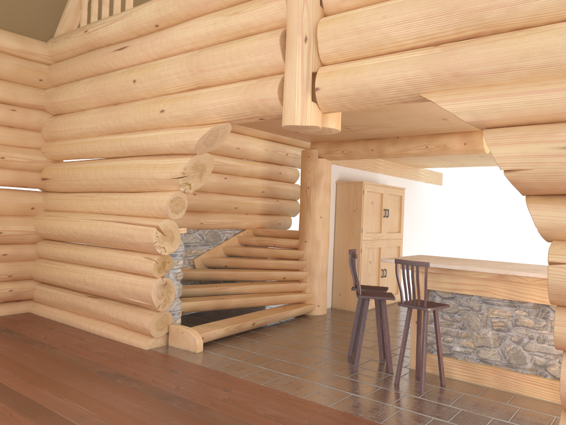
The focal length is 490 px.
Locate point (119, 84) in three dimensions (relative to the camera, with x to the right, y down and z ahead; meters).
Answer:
(-2.22, -1.73, 6.64)

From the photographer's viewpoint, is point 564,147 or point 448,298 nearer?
point 564,147

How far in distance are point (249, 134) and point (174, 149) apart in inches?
135

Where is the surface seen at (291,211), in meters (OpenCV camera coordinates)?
(0.17, -0.02, 10.23)

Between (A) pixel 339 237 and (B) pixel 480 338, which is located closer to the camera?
(B) pixel 480 338

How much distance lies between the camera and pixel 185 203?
20.5ft

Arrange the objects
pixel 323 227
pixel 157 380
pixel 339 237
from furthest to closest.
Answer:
pixel 339 237 > pixel 323 227 > pixel 157 380

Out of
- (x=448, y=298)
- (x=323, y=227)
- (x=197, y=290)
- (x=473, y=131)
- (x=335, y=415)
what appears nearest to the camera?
(x=335, y=415)

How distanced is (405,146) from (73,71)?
17.2 ft

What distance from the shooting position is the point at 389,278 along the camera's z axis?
395 inches

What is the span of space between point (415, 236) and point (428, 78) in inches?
350

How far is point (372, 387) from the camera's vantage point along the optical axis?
199 inches

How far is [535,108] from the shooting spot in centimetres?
351

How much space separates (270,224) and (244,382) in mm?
4914

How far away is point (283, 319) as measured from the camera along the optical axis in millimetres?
7802

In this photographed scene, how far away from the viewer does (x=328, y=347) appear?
6517 mm

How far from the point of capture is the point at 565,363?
3.32 metres

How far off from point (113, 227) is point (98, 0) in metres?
4.07

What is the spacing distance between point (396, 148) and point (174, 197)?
363cm

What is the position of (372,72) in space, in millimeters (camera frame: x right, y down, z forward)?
(776, -1214, 4263)

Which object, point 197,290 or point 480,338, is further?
point 197,290

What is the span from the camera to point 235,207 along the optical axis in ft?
29.2

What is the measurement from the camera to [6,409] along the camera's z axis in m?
4.15
